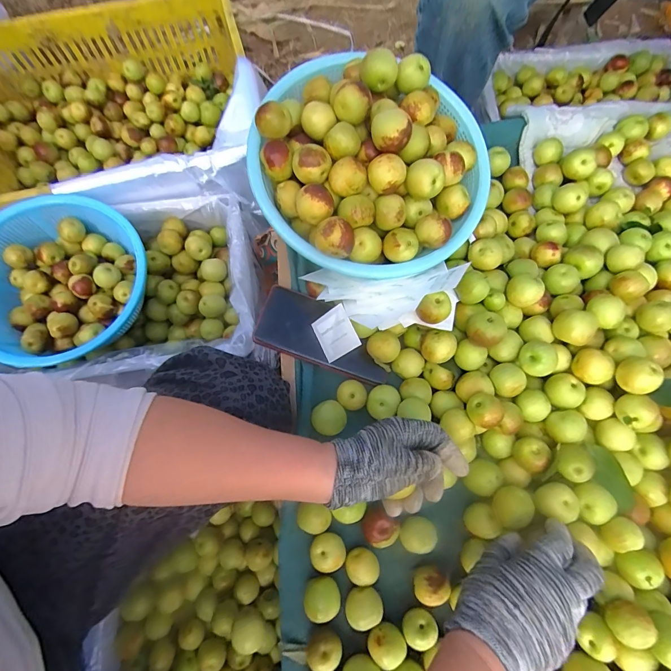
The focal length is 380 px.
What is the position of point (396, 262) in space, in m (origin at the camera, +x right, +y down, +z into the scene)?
(0.066, -0.078, 0.410)

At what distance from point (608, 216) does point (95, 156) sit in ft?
2.841

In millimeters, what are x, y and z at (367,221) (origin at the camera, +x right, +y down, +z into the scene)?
(34, -121, 407)

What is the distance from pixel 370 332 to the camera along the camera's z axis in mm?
439

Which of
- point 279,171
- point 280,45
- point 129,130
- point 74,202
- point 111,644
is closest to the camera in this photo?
point 279,171

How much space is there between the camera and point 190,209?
65.2 cm

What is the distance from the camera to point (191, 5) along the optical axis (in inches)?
27.17

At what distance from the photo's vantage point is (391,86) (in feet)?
1.374

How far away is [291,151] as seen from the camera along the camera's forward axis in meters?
0.402

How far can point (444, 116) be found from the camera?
455 mm

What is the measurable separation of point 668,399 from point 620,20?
52.95 inches

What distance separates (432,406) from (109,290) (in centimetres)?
51.9

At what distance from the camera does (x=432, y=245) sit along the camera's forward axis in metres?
0.410

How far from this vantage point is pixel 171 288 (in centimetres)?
64.8

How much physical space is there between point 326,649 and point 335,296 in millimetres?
344

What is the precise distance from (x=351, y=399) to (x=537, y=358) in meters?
0.198

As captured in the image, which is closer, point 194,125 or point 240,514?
point 240,514

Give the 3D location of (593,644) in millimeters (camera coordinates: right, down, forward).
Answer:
(232, 278, 345)

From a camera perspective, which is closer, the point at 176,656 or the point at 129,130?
the point at 176,656

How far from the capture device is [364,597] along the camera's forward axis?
38.0 cm

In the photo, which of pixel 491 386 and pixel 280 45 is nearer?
pixel 491 386

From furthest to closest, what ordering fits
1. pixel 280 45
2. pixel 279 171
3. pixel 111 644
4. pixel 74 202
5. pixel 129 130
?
pixel 280 45 → pixel 129 130 → pixel 74 202 → pixel 111 644 → pixel 279 171

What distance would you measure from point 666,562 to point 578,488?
0.090m
